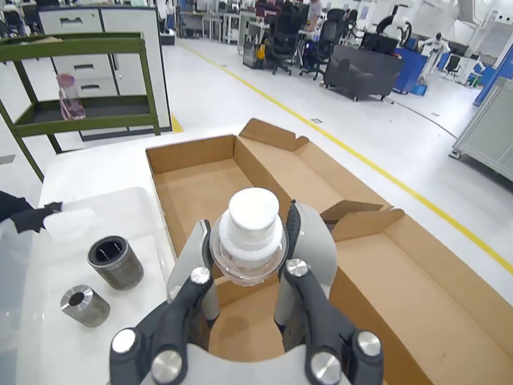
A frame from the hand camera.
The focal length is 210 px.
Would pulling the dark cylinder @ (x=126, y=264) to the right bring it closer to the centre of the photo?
yes
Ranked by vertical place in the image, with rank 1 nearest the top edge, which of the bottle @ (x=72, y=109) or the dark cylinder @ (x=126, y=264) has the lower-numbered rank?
the bottle
